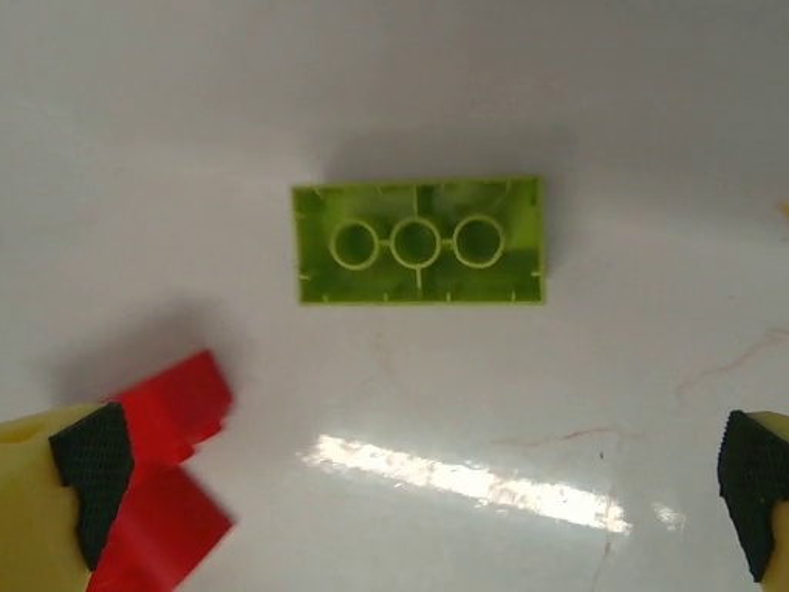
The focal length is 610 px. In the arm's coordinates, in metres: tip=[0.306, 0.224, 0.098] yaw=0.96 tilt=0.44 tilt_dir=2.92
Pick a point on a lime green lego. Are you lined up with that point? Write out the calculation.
Lime green lego: pixel (455, 240)
Spot straight below the gripper: (473, 323)
Offset right in the picture: about -0.003 m
Offset up in the picture: about 0.026 m
Picture right, in the arm's axes = (cos(yaw), sin(yaw)) = (cos(0.96), sin(0.96)) = (0.574, 0.819)
Picture up, in the arm's axes = (-sin(yaw), cos(yaw)) = (-0.819, 0.574)
Move = offset right * picture right + offset up * picture up = -0.003 * (0.574, 0.819) + 0.026 * (-0.819, 0.574) = (-0.023, 0.012) m
New position = tip + move = (0.306, 0.224) + (-0.023, 0.012) = (0.283, 0.236) m
Length of the move = sqrt((-0.023)^2 + 0.012^2) = 0.026 m
Lined up (within 0.02 m)? 0.026 >= 0.02, so no
